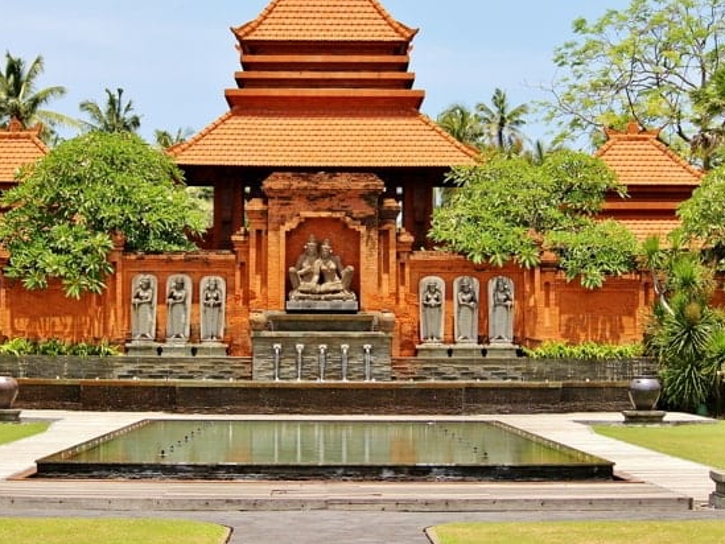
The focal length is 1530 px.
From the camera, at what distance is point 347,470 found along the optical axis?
15.1m

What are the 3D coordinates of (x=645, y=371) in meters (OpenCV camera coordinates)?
(5.22, 1.84, 28.34)

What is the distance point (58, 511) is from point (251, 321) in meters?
18.0

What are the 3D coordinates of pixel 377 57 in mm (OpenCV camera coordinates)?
(354, -5228, 37228)

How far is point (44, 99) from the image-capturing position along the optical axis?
5695 centimetres

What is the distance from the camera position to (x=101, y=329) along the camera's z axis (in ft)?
104

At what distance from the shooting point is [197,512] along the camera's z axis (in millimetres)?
12939

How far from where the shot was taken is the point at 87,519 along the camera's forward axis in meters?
12.2

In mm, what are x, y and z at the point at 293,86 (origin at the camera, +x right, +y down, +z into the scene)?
(-1673, -4520, 37203)

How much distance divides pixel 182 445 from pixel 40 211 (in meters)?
13.7

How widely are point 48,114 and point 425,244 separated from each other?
25888 millimetres

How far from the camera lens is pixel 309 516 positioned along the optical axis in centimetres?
1262

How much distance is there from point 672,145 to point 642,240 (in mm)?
14913

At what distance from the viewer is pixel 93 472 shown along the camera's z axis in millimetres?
15210

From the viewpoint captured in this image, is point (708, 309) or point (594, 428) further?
point (708, 309)

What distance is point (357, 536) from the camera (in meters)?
11.5

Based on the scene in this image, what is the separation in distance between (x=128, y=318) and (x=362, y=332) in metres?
5.19

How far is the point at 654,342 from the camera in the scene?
28.4 meters

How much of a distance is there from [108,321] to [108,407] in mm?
5961

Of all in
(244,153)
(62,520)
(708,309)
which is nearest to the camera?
(62,520)

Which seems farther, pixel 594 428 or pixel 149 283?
pixel 149 283

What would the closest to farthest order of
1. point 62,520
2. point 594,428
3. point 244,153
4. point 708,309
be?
point 62,520 → point 594,428 → point 708,309 → point 244,153

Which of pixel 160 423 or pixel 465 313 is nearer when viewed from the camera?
pixel 160 423
